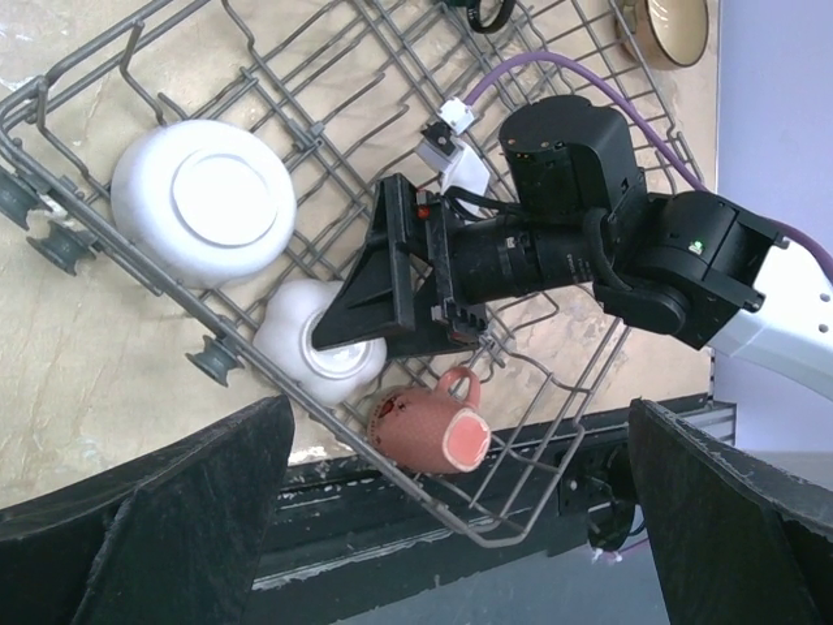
Operator: how far forward along the approach axis is the small bowl at pixel (201, 181) relative to the finger tips
(Unit: centimetres) Number only.
Robot: 19.6
Operator: Left or right: where is the small bowl at pixel (201, 181) relative to the jaws?
Robot: left
